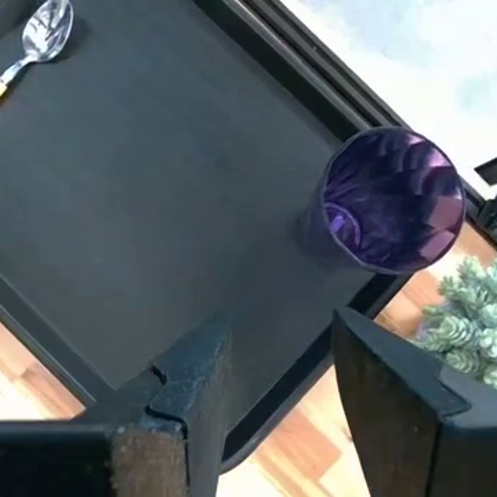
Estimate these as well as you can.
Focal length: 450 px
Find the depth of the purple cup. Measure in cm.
37.9

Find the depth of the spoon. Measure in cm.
42.7

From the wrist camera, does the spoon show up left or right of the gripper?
left

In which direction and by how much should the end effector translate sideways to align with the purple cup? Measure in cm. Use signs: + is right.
10.4

